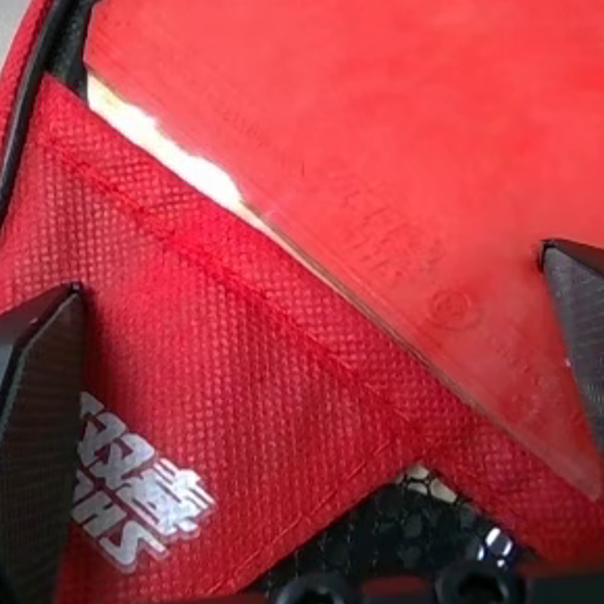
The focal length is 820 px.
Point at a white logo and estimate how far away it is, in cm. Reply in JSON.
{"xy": [136, 502], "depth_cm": 13.7}
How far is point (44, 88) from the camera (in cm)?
16.3
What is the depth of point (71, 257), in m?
0.15
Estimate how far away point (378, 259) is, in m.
0.15
